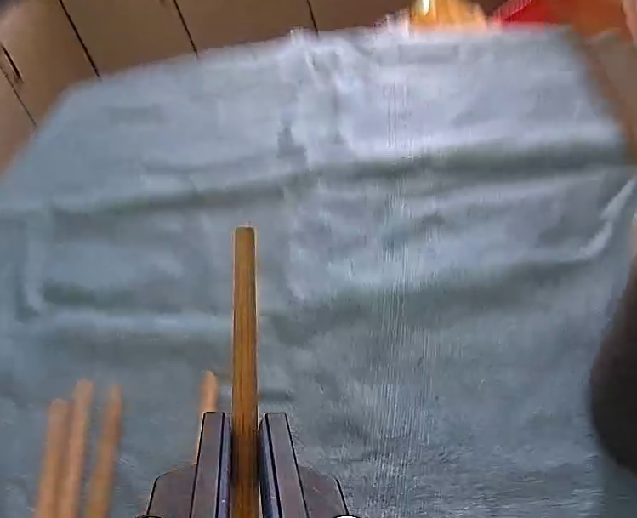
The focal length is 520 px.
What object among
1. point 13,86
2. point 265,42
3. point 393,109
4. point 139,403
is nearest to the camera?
point 139,403

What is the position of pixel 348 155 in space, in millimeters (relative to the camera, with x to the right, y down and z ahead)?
(20, -67, 336)

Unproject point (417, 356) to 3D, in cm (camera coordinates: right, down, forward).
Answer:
(4.4, 4.3, 22.7)

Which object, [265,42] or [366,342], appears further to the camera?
[265,42]

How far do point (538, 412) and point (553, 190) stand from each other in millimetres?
138

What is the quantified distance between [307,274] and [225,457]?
0.581 ft

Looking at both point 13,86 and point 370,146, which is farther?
point 13,86

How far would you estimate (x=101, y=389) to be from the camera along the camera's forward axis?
240 millimetres

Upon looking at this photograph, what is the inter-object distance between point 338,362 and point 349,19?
4.277 feet

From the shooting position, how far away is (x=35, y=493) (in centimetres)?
20.2

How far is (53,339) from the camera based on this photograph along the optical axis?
270 mm

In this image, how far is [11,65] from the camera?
1140 mm

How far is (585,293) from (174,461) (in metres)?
0.207

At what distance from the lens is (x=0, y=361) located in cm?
26.5

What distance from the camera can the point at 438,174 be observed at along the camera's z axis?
0.307m

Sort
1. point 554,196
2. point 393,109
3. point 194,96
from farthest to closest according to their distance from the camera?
point 194,96 > point 393,109 > point 554,196

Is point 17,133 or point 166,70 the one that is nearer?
point 166,70

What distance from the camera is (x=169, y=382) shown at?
239 millimetres

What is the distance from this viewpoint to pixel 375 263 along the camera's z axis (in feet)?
0.880

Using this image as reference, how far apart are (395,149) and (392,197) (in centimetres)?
4.8

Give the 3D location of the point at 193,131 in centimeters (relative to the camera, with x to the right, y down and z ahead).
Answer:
(-9.7, -10.2, 39.9)

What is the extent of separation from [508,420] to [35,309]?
0.275m

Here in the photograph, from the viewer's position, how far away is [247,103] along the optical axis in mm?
412
